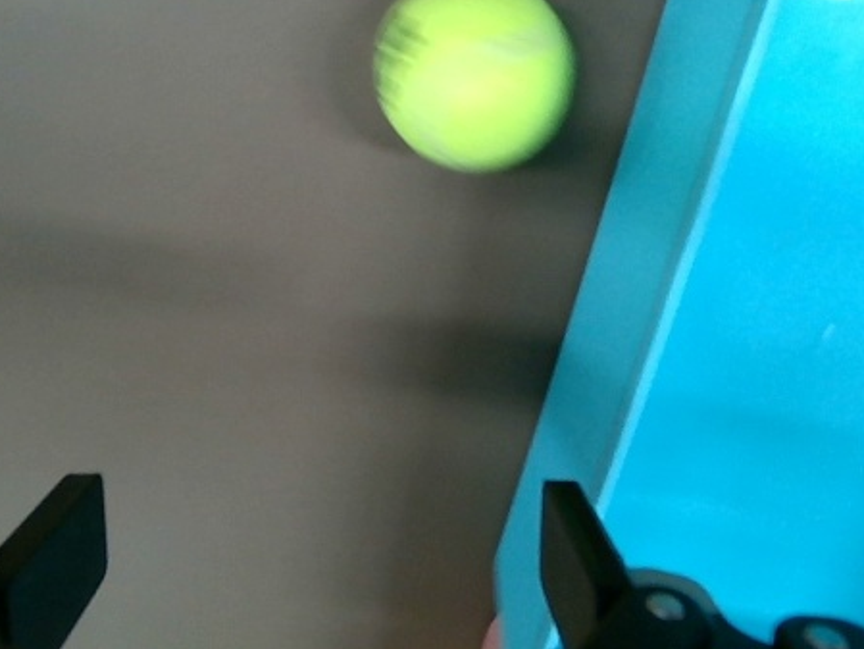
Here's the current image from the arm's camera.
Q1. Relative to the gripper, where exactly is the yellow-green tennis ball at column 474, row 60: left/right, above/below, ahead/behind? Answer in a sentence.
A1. You'd move 4.0 centimetres right, 10.1 centimetres up and 7.2 centimetres forward.

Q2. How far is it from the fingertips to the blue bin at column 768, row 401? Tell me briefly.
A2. Approximately 24.7 centimetres.

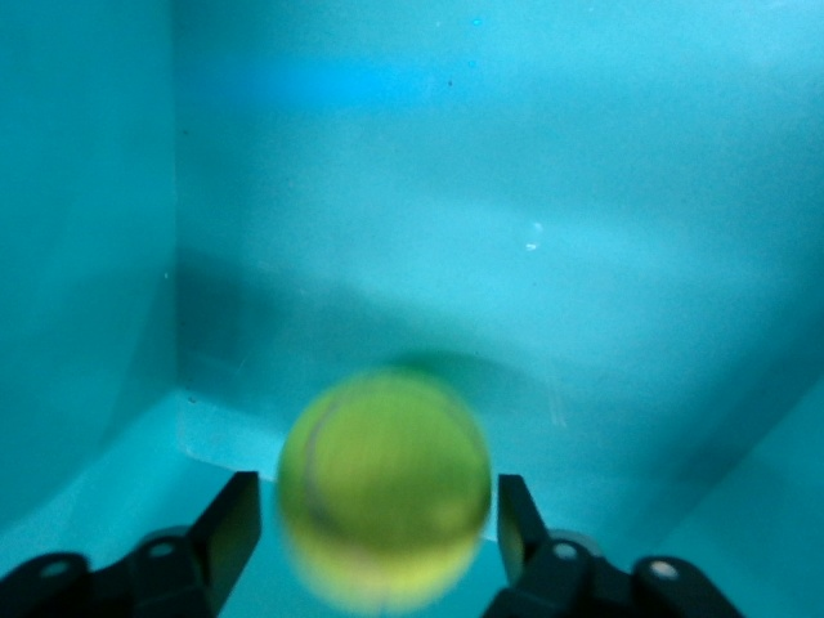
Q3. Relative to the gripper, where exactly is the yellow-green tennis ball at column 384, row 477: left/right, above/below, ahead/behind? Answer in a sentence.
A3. You'd move 0.2 centimetres right, 1.9 centimetres up and 2.9 centimetres back.

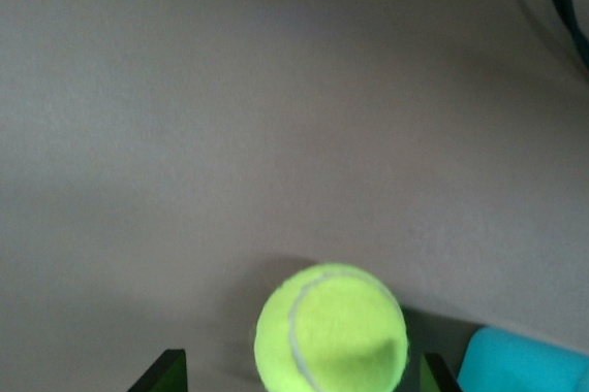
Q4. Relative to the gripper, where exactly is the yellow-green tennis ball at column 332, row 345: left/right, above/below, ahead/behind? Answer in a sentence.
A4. You'd move 1.0 centimetres right, 1.1 centimetres up and 1.0 centimetres back.

